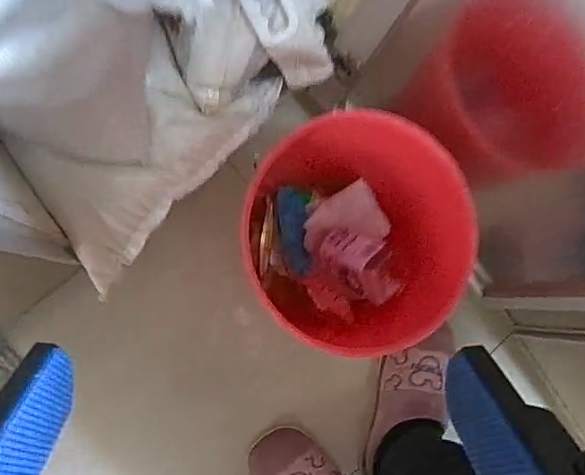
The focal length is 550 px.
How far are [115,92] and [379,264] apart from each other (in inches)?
14.11

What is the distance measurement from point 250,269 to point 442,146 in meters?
0.243

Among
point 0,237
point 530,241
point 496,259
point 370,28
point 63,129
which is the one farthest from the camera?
point 496,259

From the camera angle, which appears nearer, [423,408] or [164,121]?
[164,121]

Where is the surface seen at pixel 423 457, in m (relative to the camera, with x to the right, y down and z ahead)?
(0.164, 0.273, 0.627)

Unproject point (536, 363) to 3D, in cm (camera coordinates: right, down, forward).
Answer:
(35.5, 18.6, 72.7)

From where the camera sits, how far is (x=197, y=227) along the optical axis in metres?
0.709

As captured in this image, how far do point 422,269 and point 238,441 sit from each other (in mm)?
337

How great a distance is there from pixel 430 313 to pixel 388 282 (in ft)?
0.382

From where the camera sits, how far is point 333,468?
680 millimetres

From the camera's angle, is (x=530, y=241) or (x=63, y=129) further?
(x=530, y=241)

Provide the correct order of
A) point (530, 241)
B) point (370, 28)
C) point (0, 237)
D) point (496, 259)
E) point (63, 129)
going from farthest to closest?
point (496, 259) > point (530, 241) > point (370, 28) > point (63, 129) > point (0, 237)

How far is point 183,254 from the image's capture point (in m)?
0.703

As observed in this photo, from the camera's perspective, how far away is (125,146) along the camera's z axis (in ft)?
1.659

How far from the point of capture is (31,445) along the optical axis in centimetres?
8.9

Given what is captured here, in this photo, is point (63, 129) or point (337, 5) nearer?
point (63, 129)

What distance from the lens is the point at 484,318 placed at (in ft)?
2.377

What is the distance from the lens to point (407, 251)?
24.20 inches

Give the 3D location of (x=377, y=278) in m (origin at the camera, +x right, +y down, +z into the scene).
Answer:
(0.097, 0.047, 0.615)

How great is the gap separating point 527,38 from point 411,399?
498mm

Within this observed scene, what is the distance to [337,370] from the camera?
72.4cm

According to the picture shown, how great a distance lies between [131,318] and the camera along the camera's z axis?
683mm

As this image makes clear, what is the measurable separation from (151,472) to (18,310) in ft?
0.915
